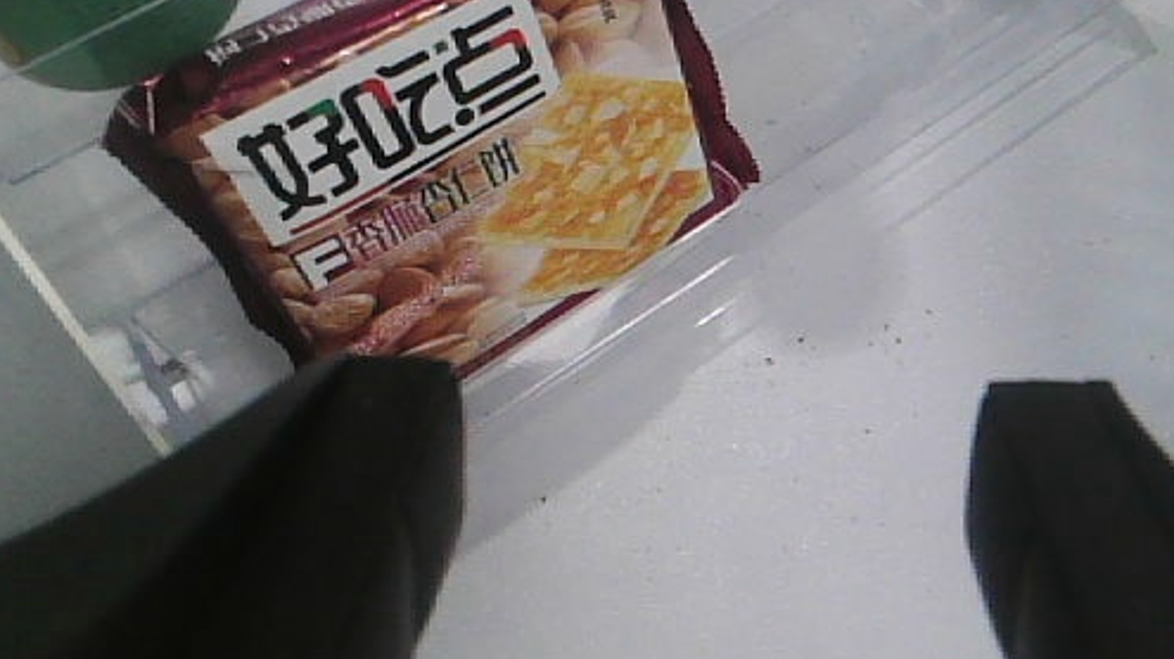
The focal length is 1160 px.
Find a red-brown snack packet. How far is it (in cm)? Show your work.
Location: (430, 155)
Opposite edges: (224, 267), (696, 28)
Apparent size = √((696 - 224)² + (267 - 28)²) = 529 px
True size ≈ 13.6 cm
Depth = focal length · true size / apparent size = 1160 · 13.6 / 529 = 29.8 cm
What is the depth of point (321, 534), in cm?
8.7
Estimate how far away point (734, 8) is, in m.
0.436
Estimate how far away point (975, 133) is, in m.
0.407
